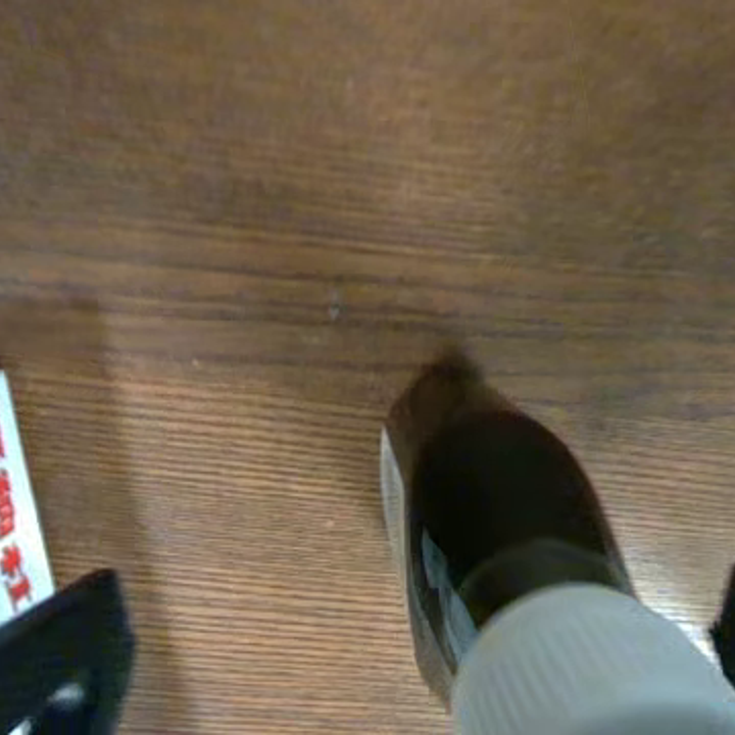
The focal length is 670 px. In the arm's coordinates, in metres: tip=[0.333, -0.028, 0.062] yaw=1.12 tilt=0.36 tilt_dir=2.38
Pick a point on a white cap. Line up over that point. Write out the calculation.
White cap: at (597, 670)
Going straight down, the gripper lands at: (424, 603)
Offset right in the picture ~ 0.012 m
Offset up in the picture ~ 0.009 m, after correcting for the viewing angle (in raw pixels, the point is below the landing spot)
Picture right, in the arm's axes = (cos(yaw), sin(yaw)) = (cos(1.12), sin(1.12)) = (0.436, 0.900)
Picture up, in the arm's axes = (-sin(yaw), cos(yaw)) = (-0.900, 0.436)
Move = offset right * picture right + offset up * picture up = 0.012 * (0.436, 0.900) + 0.009 * (-0.900, 0.436) = (-0.003, 0.015) m
New position = tip + move = (0.333, -0.028) + (-0.003, 0.015) = (0.330, -0.013) m
Distance to move = sqrt((-0.003)**2 + 0.015**2) = 0.015 m
Lined up to begin with (within 0.02 m)? 0.015 < 0.02, so yes
